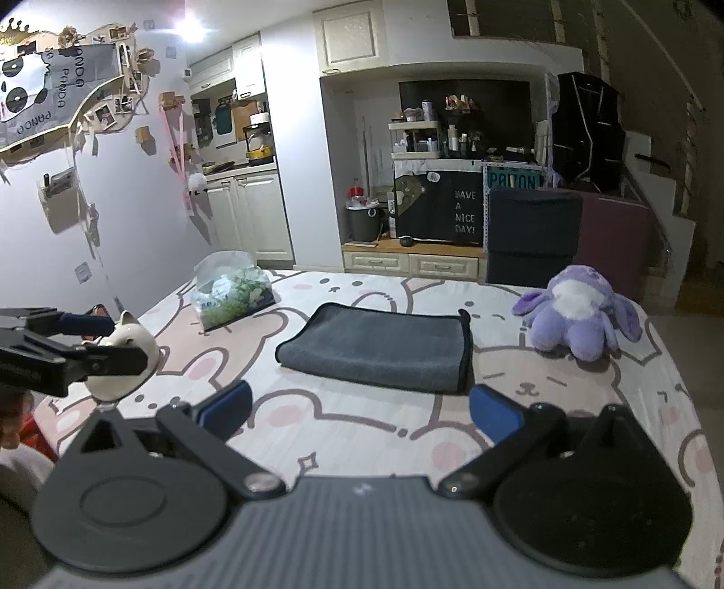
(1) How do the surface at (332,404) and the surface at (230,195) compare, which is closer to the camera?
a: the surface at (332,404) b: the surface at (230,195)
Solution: a
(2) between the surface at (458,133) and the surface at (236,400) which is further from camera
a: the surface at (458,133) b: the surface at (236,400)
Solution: a
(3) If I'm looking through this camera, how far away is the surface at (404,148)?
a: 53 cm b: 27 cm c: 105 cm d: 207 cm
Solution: d
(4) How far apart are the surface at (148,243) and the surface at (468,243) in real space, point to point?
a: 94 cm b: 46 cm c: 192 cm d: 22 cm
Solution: c
